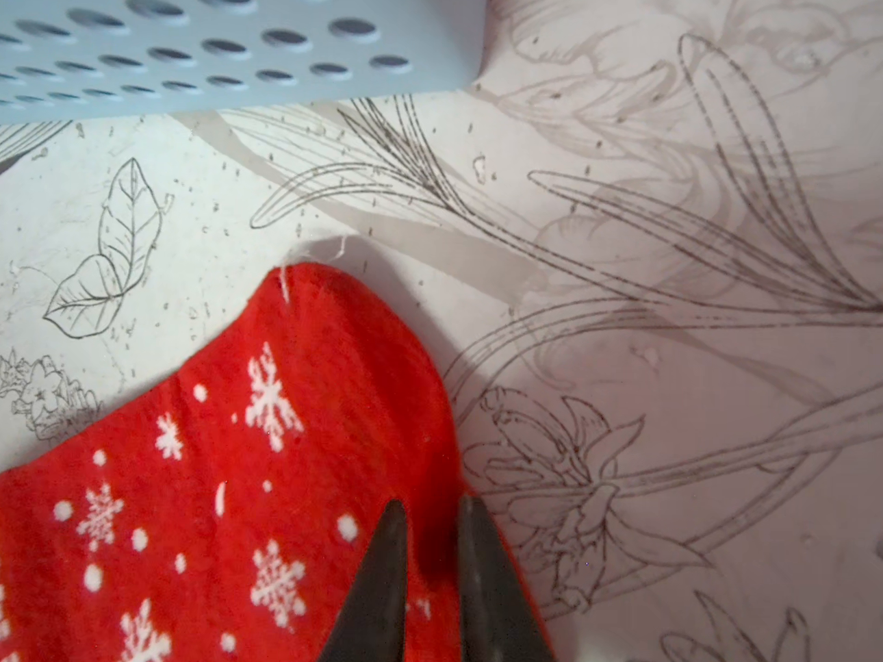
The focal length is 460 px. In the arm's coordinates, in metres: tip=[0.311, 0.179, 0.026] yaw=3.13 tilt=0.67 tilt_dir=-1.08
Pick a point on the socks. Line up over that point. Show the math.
Socks: pixel (227, 486)
Spot straight below the gripper: (445, 513)
Offset right in the picture ≈ -0.057 m
Offset up in the picture ≈ -0.001 m
Picture right, in the arm's axes = (cos(yaw), sin(yaw)) = (cos(3.13), sin(3.13)) = (-1.000, 0.012)
Picture up, in the arm's axes = (-sin(yaw), cos(yaw)) = (-0.012, -1.000)
Move = offset right × picture right + offset up × picture up = -0.057 × (-1.000, 0.012) + (-0.001) × (-0.012, -1.000) = (0.057, 0.000) m
New position = tip + move = (0.311, 0.179) + (0.057, 0.000) = (0.368, 0.179) m
Length of the move = √(0.057² + 0.000²) = 0.057 m
Lined up already (within 0.02 m)? 0.057 ≥ 0.02, so no
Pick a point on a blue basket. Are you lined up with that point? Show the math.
Blue basket: pixel (140, 24)
Spot straight below the gripper: (445, 513)
Offset right in the picture ≈ -0.044 m
Offset up in the picture ≈ 0.089 m
Picture right, in the arm's axes = (cos(yaw), sin(yaw)) = (cos(3.13), sin(3.13)) = (-1.000, 0.012)
Picture up, in the arm's axes = (-sin(yaw), cos(yaw)) = (-0.012, -1.000)
Move = offset right × picture right + offset up × picture up = -0.044 × (-1.000, 0.012) + 0.089 × (-0.012, -1.000) = (0.043, -0.090) m
New position = tip + move = (0.311, 0.179) + (0.043, -0.090) = (0.354, 0.089) m
Length of the move = √(0.043² + (-0.090)²) = 0.100 m
Lined up (within 0.02 m)? 0.100 ≥ 0.02, so no
